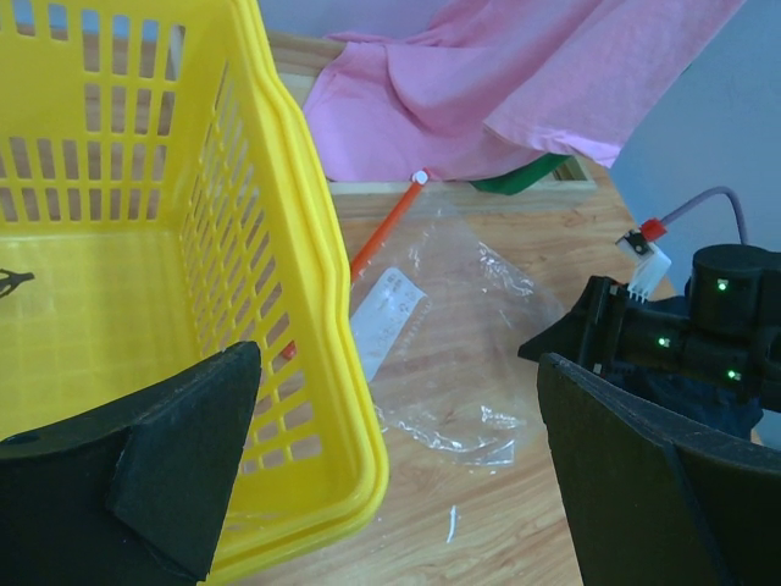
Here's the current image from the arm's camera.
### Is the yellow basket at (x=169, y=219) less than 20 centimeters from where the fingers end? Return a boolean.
false

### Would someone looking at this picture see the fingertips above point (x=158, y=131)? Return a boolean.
false

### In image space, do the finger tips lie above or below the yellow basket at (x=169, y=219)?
below

